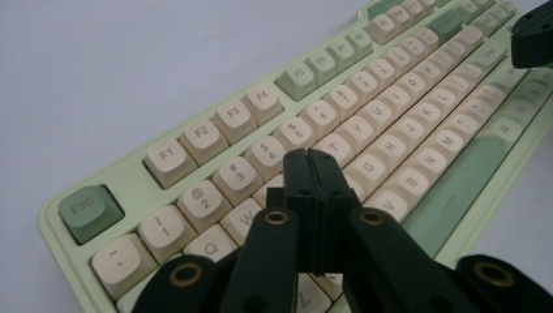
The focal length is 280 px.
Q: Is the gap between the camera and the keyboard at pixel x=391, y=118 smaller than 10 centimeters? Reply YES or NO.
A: NO
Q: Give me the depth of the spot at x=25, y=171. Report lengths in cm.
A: 16.0 centimeters or so.
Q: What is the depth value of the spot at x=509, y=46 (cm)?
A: It's roughly 21.7 centimeters from the lens.
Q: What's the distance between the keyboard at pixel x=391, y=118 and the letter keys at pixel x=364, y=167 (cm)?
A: About 4.2 centimeters apart.
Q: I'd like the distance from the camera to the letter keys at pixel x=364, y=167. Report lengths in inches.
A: It's roughly 5.5 inches from the lens.
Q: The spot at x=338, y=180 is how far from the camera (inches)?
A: 3.1 inches or so.
